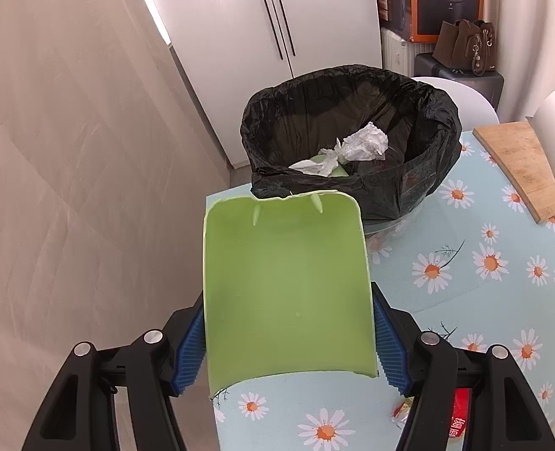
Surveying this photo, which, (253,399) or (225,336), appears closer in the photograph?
(225,336)

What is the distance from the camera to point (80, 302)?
0.337 meters

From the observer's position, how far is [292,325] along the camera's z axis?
0.103 meters

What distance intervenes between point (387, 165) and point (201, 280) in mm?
689

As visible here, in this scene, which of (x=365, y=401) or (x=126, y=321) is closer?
(x=365, y=401)

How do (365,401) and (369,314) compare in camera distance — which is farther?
(365,401)

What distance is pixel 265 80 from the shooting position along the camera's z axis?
118.0cm

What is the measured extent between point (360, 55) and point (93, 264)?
1.403 metres

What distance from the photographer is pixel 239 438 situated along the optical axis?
26.2 centimetres

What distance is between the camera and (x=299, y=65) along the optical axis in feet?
3.708

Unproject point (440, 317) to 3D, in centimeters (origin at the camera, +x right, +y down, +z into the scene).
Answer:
(21.6, 12.5, 28.4)

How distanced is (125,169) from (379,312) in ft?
2.137

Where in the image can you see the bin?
(351, 135)

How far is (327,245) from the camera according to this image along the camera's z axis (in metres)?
0.112

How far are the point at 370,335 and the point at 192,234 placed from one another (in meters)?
0.822

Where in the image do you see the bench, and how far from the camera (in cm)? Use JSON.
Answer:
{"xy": [503, 305], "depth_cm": 25.6}

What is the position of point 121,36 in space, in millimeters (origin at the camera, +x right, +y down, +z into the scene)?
(-497, -579, 541)

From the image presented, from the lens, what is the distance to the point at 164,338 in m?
0.074

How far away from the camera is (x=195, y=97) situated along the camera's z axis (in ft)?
3.986
